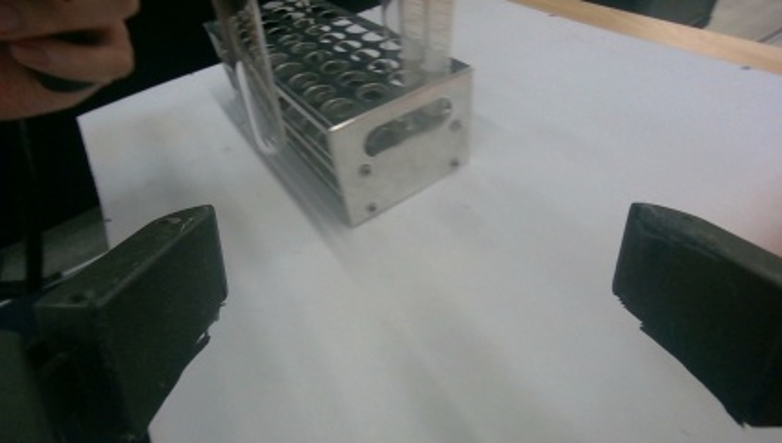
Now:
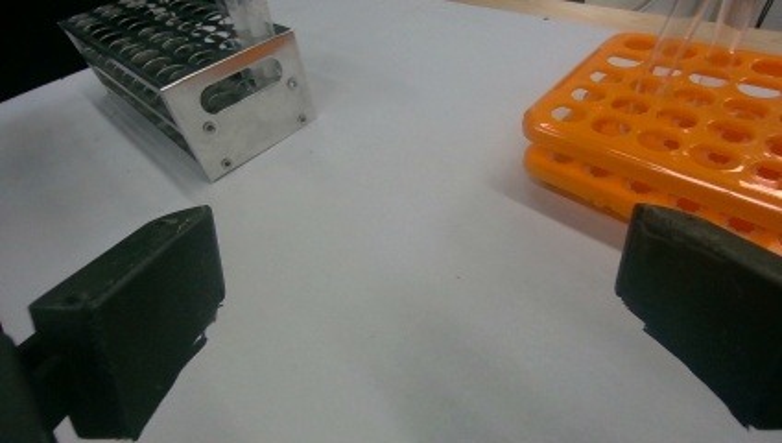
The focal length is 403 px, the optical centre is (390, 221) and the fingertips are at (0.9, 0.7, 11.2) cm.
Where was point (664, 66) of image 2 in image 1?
out of view
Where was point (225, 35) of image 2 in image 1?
[394, 66]
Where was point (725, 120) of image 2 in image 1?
out of view
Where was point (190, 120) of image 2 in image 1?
[349, 163]
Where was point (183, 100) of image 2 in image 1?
[348, 142]
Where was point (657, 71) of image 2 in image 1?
out of view
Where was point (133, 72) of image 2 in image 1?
[291, 99]
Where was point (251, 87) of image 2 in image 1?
[413, 127]
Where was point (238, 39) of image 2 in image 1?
[407, 71]
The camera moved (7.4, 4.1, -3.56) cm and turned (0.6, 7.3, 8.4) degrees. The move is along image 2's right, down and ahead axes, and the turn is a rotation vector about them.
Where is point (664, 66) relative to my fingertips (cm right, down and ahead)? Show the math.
Match in image 1: out of view, so can't triangulate
Estimated depth ≈ 21.8 cm
Right of the camera ≈ 15.0 cm
Down from the camera ≈ -8.5 cm
Offset = (right, down, depth) - fingertips = (15.0, -8.5, 21.8) - (0.9, 0.7, 11.2) = (14.1, -9.2, 10.6) cm
Between the fingers? no
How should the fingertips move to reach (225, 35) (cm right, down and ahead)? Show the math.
Match in image 1: (394, 66)
Lens distortion: small
Corrected for the turn = (394, 66) rotated by (-0.6, -7.3, -8.4) degrees = (320, 74)
Disparity in x = 320 - 225 = 95 px
Pixels from centre = 320 - 390 = -70 px
Depth = (focal length * move right - pixels from centre * move ahead) / disparity = (403 * 7.4 - (-70) * (-3.56)) / 95 = (2982.2 - 249.2) / 95 = 2733 / 95 = 28.8 cm
Right of the camera = (x - centre x) * depth / focal length = (225 - 390) * 28.8 / 403 = -11.8 cm
Down from the camera = (y - centre y) * depth / focal length = (35 - 221) * 28.8 / 403 = -13.3 cm
Offset = (right, down, depth) - fingertips = (-11.8, -13.3, 28.8) - (0.9, 0.7, 11.2) = (-12.7, -14.0, 17.6) cm
Between the fingers? no
